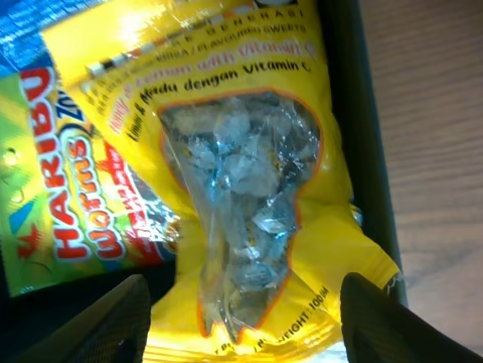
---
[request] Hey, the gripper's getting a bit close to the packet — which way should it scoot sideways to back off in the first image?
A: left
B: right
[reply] B
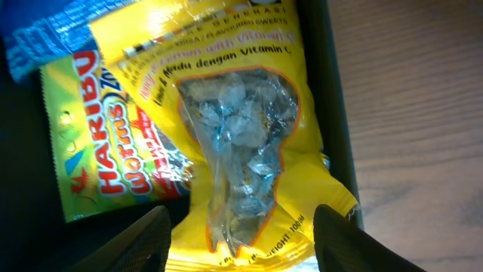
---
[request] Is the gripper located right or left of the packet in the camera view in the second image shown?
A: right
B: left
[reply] A
